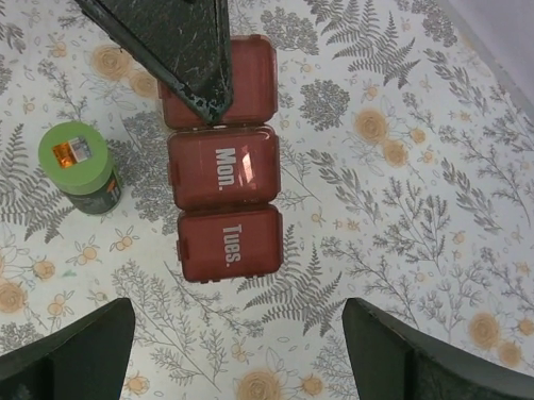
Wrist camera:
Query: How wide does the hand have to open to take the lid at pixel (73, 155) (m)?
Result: 0.05 meters
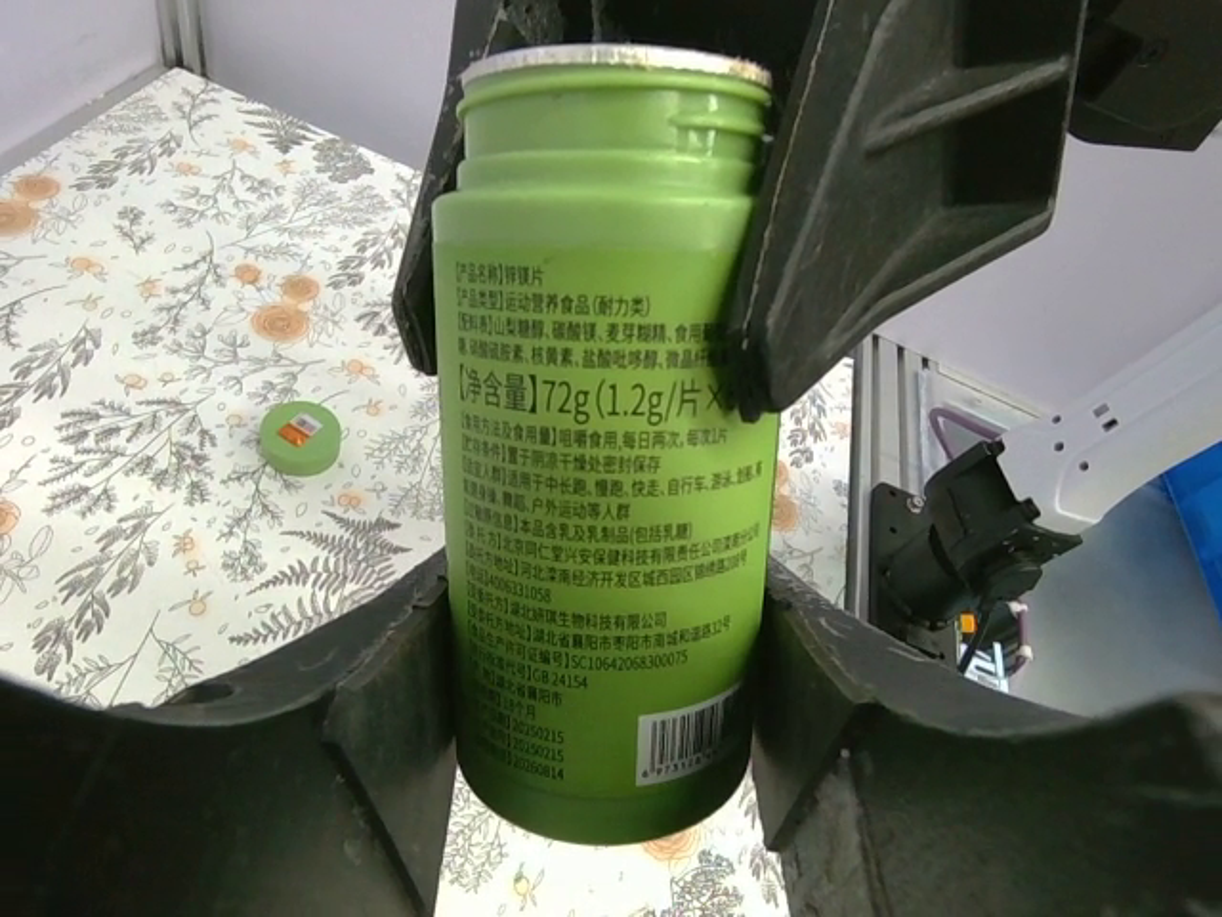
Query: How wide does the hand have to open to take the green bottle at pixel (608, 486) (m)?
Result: 0.05 meters
